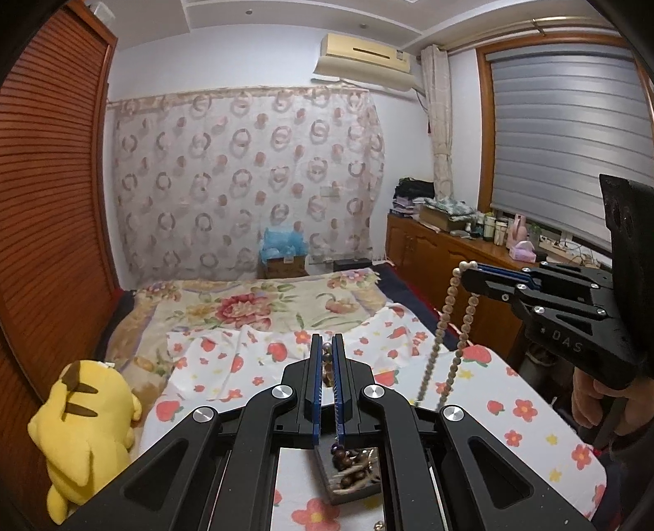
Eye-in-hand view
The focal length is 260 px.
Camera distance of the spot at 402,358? 0.73 m.
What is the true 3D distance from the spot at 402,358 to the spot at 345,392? 0.74 m.
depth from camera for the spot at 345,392 0.08 m.
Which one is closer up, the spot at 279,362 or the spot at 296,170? The spot at 279,362.
